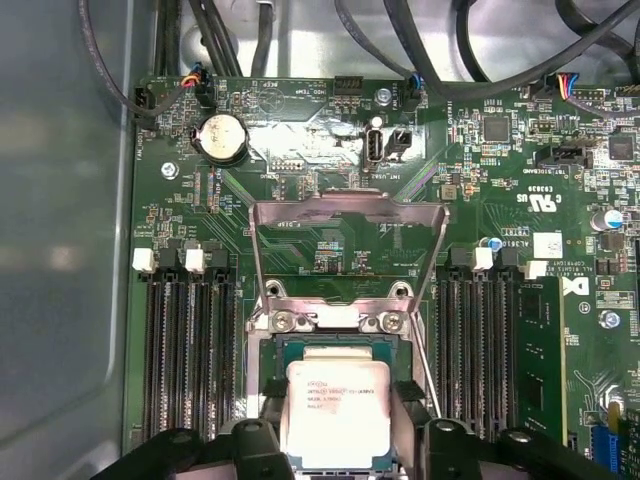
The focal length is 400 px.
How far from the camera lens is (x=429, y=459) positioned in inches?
3.71

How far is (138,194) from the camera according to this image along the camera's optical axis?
17.5cm

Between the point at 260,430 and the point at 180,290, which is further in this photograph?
the point at 180,290

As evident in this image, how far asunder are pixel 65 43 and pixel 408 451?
17.2 centimetres

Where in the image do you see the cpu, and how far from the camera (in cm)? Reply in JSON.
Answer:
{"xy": [339, 425], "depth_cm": 15.5}

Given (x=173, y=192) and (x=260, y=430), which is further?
(x=173, y=192)

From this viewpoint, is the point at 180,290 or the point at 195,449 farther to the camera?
the point at 180,290

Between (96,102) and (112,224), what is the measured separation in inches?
1.90

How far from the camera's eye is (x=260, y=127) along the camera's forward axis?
0.586ft

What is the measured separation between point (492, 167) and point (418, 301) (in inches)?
2.77

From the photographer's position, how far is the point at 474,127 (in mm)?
181

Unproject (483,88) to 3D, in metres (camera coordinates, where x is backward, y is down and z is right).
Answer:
(-0.174, -0.069, 0.072)

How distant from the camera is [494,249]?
16.8cm

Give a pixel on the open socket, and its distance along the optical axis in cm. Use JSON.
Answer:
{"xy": [340, 345], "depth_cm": 16.5}

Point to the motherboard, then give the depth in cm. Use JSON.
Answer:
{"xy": [301, 161], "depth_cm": 17.8}

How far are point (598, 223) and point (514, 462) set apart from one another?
0.409 ft

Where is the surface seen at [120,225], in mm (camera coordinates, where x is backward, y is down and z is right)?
(-169, -8, -86)

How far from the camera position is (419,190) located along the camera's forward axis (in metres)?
0.178

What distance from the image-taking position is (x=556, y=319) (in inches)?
5.65

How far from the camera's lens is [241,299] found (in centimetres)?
17.2
